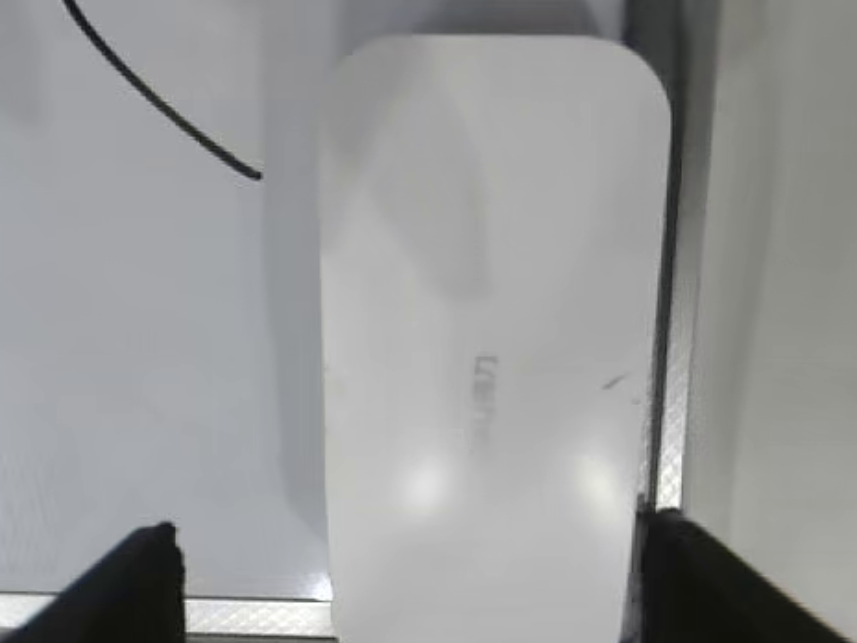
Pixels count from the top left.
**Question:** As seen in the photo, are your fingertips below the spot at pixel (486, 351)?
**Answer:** yes

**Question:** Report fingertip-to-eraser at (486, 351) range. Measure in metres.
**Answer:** 0.057

